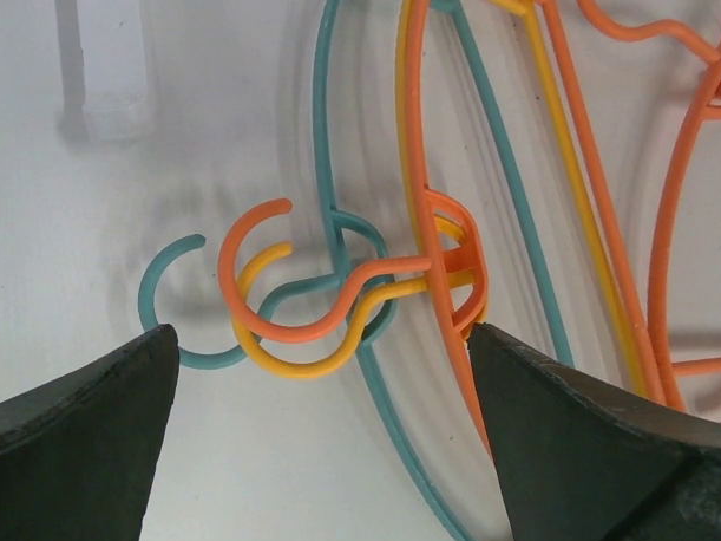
Comparing pixel [706, 274] and pixel [243, 401], the more distant object is pixel [706, 274].
From the look of it, pixel [365, 414] is 24.1 centimetres from the camera.
Between pixel [563, 460] and pixel [461, 164], the nearer to the camera turns out to be pixel [563, 460].
distance from pixel [563, 460] to pixel [243, 401] is roughly 17.2 centimetres
